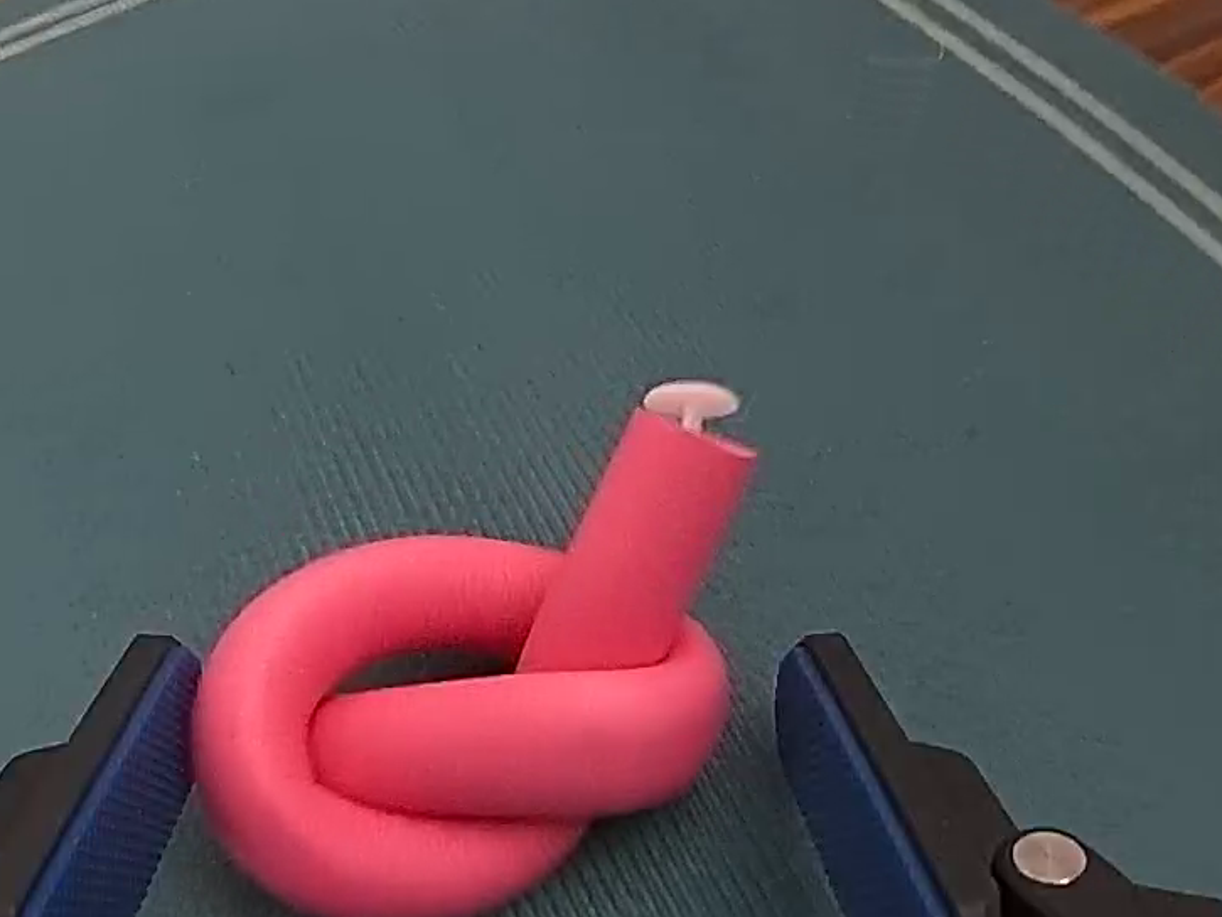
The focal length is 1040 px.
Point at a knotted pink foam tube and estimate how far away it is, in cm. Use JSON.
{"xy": [422, 799], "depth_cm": 10.6}
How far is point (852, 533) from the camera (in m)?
0.146
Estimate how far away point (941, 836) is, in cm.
7.9
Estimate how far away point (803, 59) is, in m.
0.226
